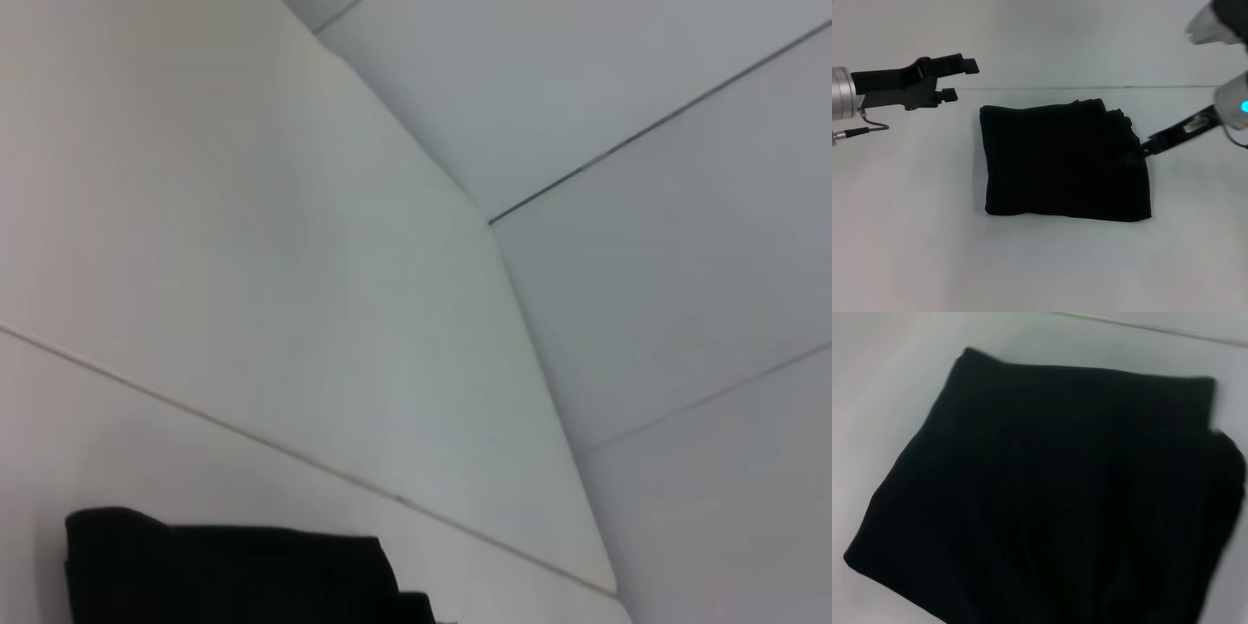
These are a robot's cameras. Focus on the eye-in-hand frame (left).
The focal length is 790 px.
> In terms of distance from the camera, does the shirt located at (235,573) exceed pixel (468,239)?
nope
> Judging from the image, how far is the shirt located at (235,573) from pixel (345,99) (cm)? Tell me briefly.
Best guess: 62.1 cm.
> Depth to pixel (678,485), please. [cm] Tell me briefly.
Approximately 91.8 cm.
